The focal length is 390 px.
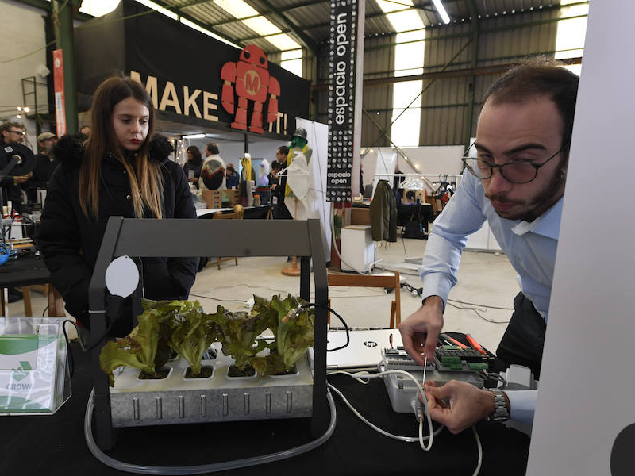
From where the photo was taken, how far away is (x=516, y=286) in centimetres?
504

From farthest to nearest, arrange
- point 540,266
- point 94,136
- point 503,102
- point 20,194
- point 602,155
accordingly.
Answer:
point 20,194 → point 94,136 → point 540,266 → point 503,102 → point 602,155

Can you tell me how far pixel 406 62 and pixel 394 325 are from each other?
490 inches

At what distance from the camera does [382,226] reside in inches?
203

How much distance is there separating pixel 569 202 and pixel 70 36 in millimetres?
6553

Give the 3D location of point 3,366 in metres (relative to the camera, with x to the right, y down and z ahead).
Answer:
(-0.65, 0.26, 0.79)

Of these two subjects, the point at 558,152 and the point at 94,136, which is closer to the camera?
the point at 558,152

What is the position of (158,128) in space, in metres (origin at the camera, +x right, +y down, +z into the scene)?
(-3.51, -2.42, 8.55)

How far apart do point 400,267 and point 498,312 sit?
1.78m

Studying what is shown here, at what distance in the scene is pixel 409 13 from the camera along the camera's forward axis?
38.2 ft

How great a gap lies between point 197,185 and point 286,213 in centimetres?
146

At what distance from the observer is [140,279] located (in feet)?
3.24

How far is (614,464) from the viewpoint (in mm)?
344

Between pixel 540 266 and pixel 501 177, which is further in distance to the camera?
pixel 540 266

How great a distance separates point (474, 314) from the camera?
3.91 metres

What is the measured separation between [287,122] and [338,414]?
32.6ft

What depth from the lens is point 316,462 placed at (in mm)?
687

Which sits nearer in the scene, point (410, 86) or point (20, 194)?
point (20, 194)

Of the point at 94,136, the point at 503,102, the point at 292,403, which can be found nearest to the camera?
the point at 292,403

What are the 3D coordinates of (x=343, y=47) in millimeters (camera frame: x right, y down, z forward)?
(296, -2224, 4628)

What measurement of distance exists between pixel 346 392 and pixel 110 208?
3.36 feet

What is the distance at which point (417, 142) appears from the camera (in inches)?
515

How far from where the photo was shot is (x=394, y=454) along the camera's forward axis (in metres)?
0.72
